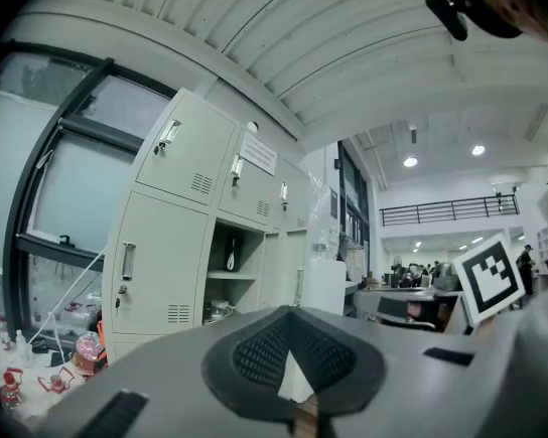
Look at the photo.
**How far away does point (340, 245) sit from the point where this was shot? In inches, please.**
Roughly 89.9 inches from the viewpoint.

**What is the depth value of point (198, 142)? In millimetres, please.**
535 millimetres from the camera.

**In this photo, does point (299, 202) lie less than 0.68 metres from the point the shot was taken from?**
No

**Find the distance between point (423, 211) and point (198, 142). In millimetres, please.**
About 7328 millimetres, straight-line.

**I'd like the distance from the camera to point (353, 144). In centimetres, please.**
Looks like 402.8 centimetres.

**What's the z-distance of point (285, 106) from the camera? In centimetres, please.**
Roughly 155.5 centimetres.

